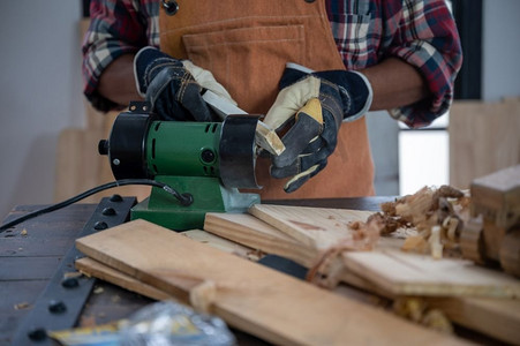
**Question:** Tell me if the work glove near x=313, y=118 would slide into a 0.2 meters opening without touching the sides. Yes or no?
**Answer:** Yes

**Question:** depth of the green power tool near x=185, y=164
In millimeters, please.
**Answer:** 1310 millimeters

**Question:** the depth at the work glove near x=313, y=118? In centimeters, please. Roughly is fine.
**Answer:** 137 centimeters

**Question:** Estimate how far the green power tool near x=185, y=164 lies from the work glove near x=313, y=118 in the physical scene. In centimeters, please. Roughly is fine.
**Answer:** 21 centimeters

